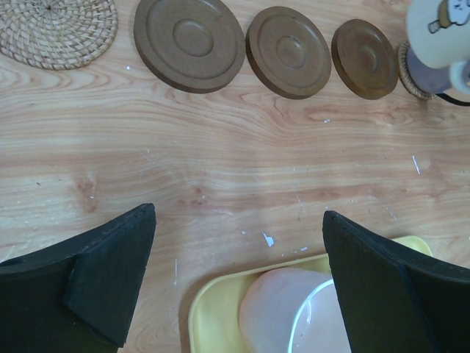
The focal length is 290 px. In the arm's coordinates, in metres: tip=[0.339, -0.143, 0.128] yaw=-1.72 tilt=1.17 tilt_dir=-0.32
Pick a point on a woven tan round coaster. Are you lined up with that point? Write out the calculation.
Woven tan round coaster: pixel (59, 30)
Where the gripper would land if lowered vertically: (188, 230)
Offset right in the picture ~ -0.123 m
Offset up in the picture ~ 0.154 m
Picture right, in the arm's axes = (cos(yaw), sin(yaw)) = (cos(-1.72), sin(-1.72)) = (-0.149, -0.989)
Picture up, in the arm's axes = (-sin(yaw), cos(yaw)) = (0.989, -0.149)
Move = offset right * picture right + offset up * picture up = -0.123 * (-0.149, -0.989) + 0.154 * (0.989, -0.149) = (0.171, 0.099) m
New position = tip + move = (0.339, -0.143) + (0.171, 0.099) = (0.510, -0.044) m
Distance to move = sqrt(0.171**2 + 0.099**2) = 0.198 m
Lined up (within 0.02 m)? 0.198 >= 0.02, so no
